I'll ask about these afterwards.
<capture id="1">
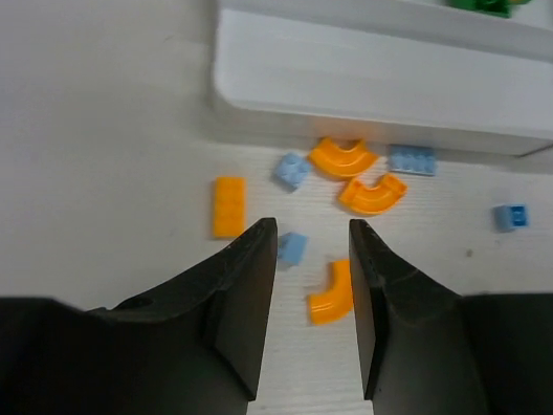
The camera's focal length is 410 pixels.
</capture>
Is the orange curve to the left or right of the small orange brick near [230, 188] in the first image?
right
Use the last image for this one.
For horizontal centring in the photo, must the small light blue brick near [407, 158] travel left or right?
left
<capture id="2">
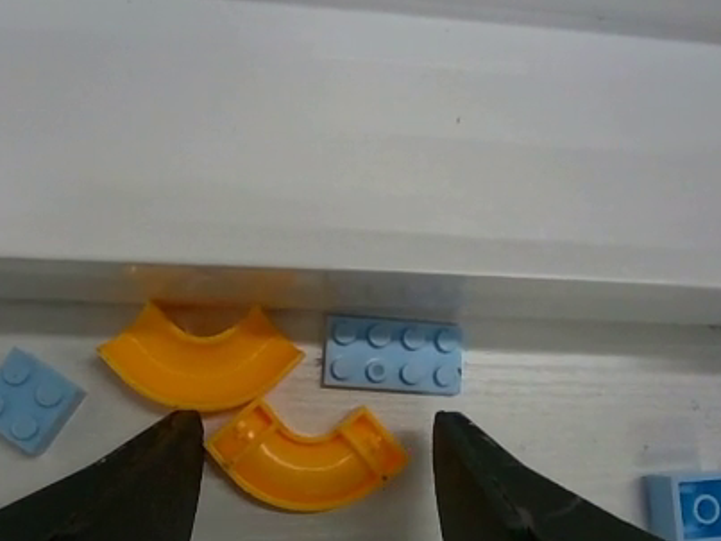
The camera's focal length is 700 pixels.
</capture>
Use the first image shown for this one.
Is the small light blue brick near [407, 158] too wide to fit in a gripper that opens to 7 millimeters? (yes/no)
yes
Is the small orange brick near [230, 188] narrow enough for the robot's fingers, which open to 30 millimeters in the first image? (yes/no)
yes
